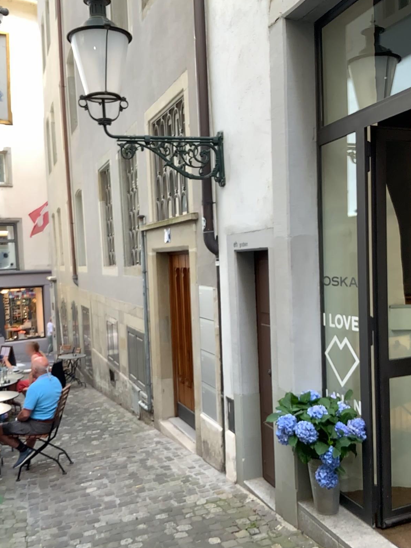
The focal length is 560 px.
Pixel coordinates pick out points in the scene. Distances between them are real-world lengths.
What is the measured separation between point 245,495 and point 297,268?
197cm

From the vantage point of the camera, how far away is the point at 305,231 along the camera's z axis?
146 inches

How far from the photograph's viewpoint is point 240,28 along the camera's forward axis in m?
4.19

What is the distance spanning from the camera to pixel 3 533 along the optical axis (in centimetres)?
403

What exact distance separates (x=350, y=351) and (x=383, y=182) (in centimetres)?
116

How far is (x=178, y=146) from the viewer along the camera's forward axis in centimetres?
461

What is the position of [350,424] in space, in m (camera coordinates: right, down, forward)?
(0.88, 0.92, 3.36)

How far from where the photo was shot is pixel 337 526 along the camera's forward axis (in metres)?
3.31

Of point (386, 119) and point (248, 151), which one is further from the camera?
point (248, 151)

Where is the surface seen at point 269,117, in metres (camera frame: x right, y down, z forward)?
(0.42, -1.04, 3.77)

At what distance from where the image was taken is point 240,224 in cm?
438

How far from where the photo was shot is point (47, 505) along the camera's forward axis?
4.60 metres

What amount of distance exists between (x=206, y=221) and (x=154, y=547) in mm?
2631

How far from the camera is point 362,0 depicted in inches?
140

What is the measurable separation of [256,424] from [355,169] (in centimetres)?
230

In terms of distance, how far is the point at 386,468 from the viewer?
3301mm

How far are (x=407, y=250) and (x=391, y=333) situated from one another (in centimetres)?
68

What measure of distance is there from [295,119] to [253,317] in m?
1.66

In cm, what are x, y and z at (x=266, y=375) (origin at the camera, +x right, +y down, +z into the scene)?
(50, 83, 454)
